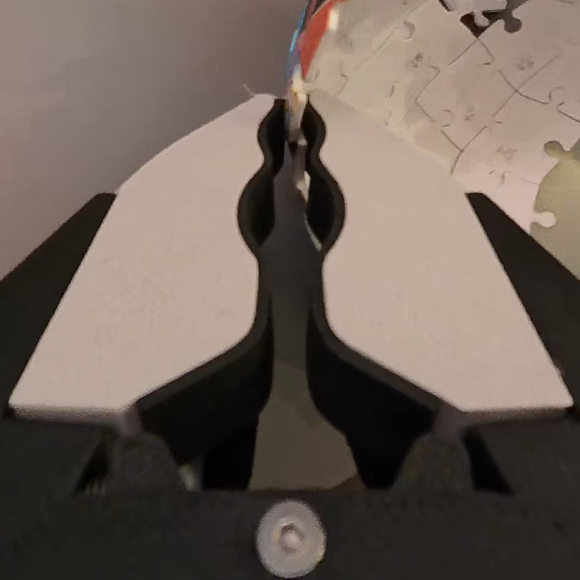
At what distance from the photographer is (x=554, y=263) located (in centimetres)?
8.3

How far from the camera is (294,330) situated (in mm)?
176

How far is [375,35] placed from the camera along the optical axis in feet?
0.566

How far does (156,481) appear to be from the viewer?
63mm

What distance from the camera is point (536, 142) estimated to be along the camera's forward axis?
20.0 centimetres

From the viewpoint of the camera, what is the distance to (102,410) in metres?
0.069

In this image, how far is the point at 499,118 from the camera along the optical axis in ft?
0.645

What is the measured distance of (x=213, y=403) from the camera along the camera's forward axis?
0.074 m
